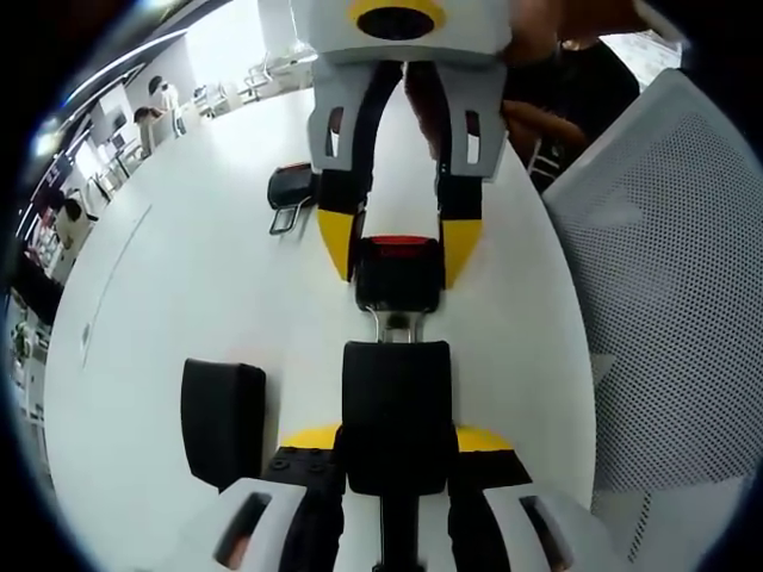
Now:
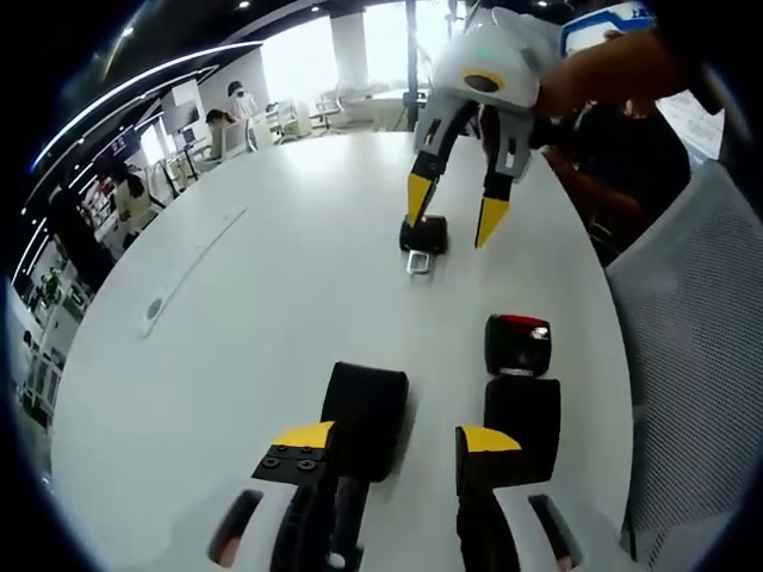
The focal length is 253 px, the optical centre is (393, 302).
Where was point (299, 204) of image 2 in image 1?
[190, 187]
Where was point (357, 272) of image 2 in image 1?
[224, 247]
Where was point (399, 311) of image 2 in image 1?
[259, 283]
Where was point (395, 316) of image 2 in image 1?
[254, 290]
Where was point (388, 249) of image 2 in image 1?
[258, 213]
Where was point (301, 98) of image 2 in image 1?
[228, 77]
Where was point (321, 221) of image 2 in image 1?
[204, 199]
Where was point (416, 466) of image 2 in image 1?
hidden
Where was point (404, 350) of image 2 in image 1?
[261, 331]
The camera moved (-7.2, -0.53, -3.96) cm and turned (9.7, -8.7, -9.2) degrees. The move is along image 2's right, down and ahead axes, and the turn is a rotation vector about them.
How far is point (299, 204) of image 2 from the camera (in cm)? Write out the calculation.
In image 1: (190, 187)
Lens distortion: too large to triangulate
Depth by eye ~ 34.0 cm
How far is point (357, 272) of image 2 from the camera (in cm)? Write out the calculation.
In image 1: (224, 247)
Lens distortion: too large to triangulate
Depth by eye ~ 24.1 cm
